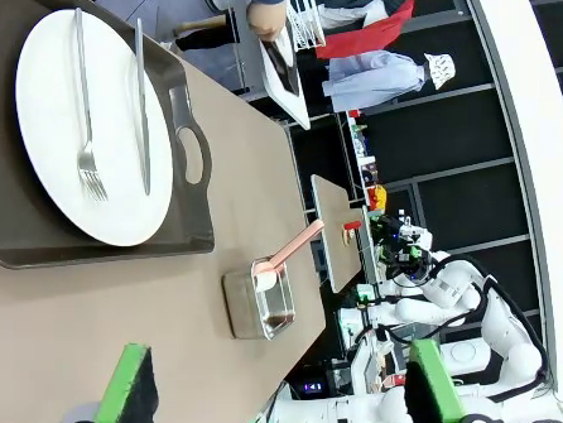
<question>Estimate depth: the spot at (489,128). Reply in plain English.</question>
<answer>Roughly 448 centimeters.</answer>
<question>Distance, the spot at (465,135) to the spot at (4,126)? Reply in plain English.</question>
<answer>485 centimeters or so.</answer>
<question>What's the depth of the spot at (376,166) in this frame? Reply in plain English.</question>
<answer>Somewhere near 494 centimeters.</answer>
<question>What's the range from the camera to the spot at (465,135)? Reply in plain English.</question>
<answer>That's 459 centimeters.</answer>
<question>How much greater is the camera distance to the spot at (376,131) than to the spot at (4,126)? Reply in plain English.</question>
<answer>Just about 462 centimeters.</answer>
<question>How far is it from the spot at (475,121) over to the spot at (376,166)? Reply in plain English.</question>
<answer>About 119 centimeters, straight-line.</answer>
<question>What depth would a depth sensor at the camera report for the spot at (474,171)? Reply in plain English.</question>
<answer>The spot at (474,171) sits about 457 centimeters away.</answer>
